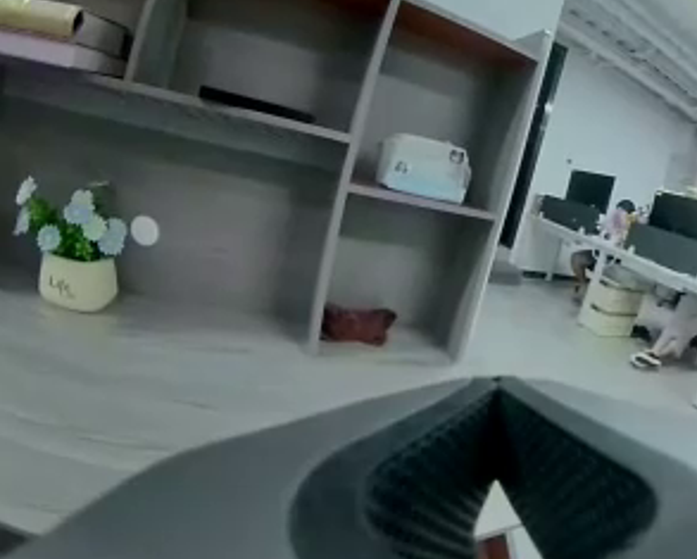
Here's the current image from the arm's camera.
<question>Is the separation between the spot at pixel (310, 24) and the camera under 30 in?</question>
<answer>Yes.</answer>
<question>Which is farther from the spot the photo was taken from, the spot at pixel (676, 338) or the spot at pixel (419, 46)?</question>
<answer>The spot at pixel (676, 338).</answer>
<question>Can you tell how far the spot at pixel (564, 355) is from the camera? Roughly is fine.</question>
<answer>77 in.</answer>
